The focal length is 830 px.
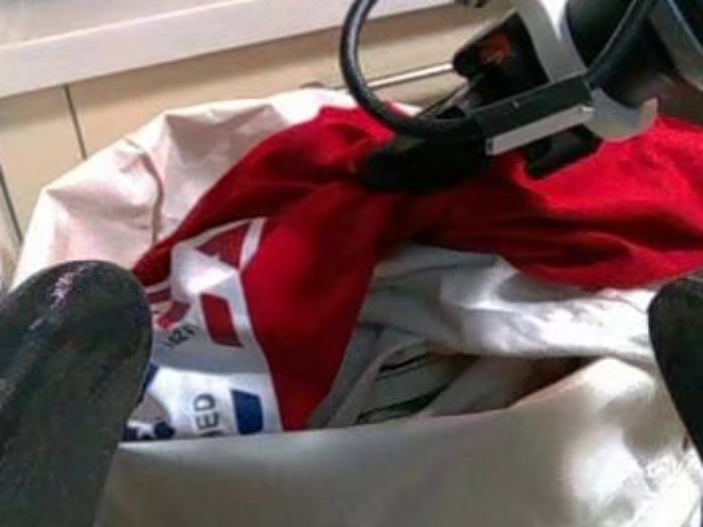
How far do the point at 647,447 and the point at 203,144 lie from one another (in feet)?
1.06

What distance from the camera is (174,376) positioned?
29.9cm

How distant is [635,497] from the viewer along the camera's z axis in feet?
1.09

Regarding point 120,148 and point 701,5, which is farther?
point 120,148

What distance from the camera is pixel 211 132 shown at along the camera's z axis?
0.53 meters

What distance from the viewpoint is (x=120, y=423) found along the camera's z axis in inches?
3.74

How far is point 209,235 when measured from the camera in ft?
1.08

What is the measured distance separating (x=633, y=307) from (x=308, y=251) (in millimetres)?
129

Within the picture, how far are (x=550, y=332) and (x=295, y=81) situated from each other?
1.320 ft

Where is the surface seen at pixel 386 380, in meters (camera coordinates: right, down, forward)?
(0.014, 0.048, 0.338)

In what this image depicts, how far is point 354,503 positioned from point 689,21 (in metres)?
0.19

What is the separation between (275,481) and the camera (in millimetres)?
283

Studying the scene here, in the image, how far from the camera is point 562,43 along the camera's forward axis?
0.27 metres

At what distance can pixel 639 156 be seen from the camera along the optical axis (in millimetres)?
368

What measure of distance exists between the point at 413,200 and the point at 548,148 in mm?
62

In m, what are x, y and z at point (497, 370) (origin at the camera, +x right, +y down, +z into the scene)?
(0.057, 0.042, 0.328)

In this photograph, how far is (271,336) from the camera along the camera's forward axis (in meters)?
0.30

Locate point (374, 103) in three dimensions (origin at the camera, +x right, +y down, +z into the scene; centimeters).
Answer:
(0.7, -5.3, 27.1)

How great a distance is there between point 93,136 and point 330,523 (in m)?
0.40

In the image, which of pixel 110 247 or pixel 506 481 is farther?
pixel 110 247

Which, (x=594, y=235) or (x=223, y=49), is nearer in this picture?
(x=594, y=235)
